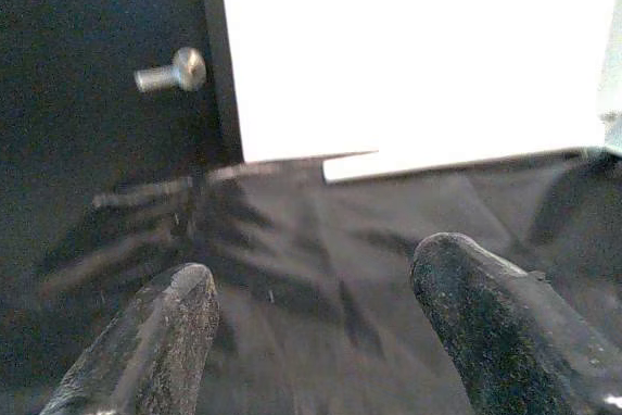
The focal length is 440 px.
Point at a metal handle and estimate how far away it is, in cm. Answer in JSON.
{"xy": [186, 74], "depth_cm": 77.4}
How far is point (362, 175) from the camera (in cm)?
61.9
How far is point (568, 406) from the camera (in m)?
0.056
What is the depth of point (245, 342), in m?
0.340
